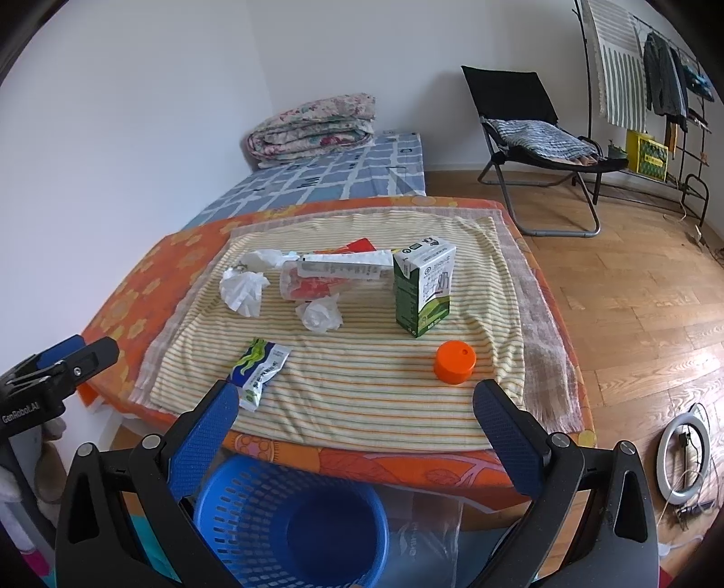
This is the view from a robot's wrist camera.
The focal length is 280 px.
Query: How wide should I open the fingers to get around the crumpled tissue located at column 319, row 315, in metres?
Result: around 0.051m
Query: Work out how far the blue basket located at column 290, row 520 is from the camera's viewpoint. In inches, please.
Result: around 16.1in
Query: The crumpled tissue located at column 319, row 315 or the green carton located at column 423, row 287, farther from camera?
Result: the crumpled tissue
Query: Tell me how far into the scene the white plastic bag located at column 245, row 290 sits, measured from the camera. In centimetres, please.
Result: around 37.9cm
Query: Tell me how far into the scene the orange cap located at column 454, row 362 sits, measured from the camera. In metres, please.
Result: around 0.276m
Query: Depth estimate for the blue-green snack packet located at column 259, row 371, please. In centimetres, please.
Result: around 31.5cm
